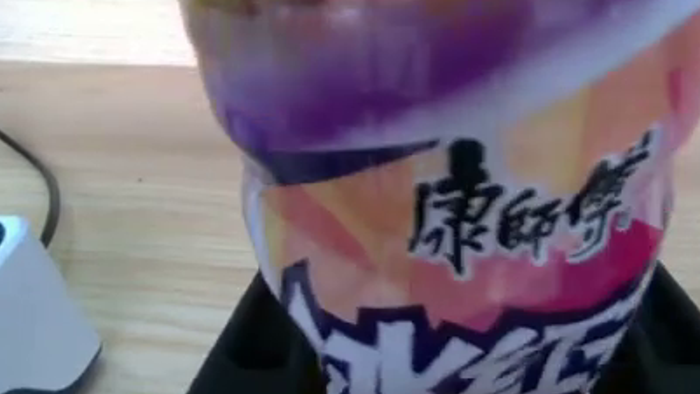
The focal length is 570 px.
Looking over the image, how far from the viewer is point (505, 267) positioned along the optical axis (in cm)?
6.0

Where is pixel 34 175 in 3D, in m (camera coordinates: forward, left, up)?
(0.365, 0.188, 0.013)

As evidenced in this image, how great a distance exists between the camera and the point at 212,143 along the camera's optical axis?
1.260ft

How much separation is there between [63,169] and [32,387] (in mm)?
206

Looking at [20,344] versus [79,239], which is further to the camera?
[79,239]

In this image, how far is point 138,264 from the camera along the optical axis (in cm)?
29.0

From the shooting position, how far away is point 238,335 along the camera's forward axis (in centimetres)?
8.9

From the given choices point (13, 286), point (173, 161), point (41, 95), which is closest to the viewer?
point (13, 286)

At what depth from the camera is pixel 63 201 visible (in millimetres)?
341

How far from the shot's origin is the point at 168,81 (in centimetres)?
46.9

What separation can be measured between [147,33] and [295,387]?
0.466 metres

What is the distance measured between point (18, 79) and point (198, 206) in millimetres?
266

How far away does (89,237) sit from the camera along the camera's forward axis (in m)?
0.311

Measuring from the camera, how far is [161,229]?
31.0 cm

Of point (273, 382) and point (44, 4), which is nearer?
point (273, 382)

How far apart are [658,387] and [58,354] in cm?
19.8

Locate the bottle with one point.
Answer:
(465,166)

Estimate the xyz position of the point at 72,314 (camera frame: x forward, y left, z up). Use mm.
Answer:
(215, 99, -43)
